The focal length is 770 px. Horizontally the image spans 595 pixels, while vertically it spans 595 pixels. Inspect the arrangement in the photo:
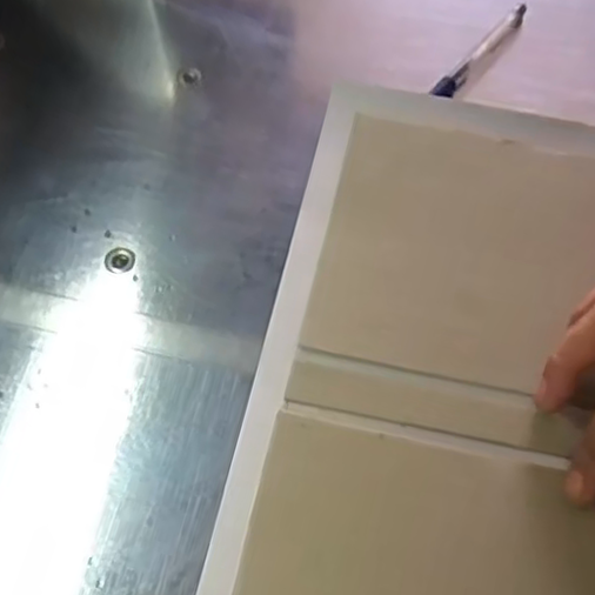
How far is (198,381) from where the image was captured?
1.381ft

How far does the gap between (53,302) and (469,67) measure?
0.970ft

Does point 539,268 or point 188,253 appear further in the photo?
point 188,253

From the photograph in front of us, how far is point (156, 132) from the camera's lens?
0.497 meters

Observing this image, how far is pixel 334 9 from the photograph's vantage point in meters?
0.539

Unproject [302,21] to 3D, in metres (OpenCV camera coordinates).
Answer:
(0.004, -0.183, 0.535)

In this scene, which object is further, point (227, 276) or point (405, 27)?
point (405, 27)

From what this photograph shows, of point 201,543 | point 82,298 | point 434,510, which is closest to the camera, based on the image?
point 434,510

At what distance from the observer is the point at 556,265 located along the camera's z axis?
385mm

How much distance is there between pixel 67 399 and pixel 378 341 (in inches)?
6.84

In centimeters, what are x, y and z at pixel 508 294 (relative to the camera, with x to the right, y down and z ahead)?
(10.5, -0.1, 38.2)

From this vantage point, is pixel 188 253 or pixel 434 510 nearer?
pixel 434 510

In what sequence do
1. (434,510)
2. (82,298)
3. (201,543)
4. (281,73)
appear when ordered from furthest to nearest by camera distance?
1. (281,73)
2. (82,298)
3. (201,543)
4. (434,510)

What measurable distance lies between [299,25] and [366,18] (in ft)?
0.149

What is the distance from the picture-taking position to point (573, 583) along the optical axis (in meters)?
0.308

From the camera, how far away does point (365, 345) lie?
0.368 meters

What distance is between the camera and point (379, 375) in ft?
1.182

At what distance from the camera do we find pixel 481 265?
0.391 meters

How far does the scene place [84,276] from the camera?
0.451 metres

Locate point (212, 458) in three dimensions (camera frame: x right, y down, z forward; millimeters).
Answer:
(-45, 84, 400)

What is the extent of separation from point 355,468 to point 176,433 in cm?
11.2

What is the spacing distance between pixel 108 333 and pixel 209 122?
15.3cm

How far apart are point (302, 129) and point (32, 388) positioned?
0.734ft
